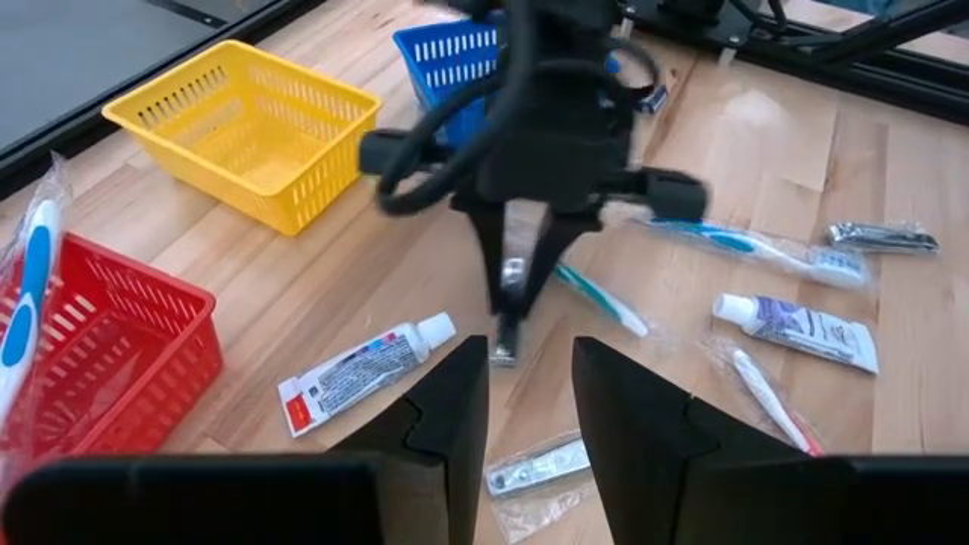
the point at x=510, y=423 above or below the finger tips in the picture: below
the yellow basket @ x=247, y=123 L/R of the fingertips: left
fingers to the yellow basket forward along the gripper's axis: 33cm
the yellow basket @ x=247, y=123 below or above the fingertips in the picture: above
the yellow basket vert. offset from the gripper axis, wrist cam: up 4cm
